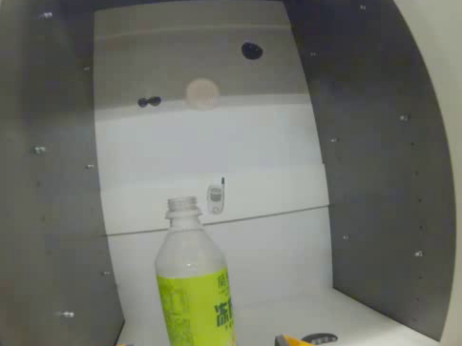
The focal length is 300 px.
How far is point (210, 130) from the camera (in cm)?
49.8
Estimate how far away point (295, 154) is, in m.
0.51
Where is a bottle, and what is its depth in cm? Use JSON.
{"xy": [191, 264], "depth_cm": 24.9}
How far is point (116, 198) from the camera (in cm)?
48.0
